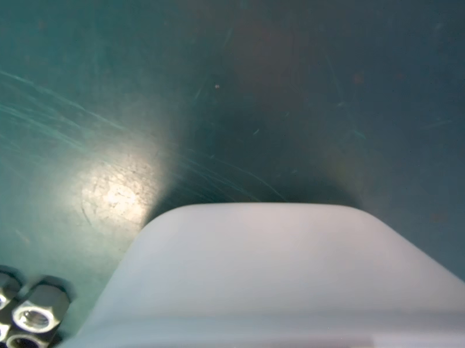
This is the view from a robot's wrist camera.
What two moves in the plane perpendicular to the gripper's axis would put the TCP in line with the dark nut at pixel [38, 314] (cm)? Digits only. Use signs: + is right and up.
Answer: [-10.9, -4.0]
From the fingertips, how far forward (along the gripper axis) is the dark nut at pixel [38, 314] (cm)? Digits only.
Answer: 0.7
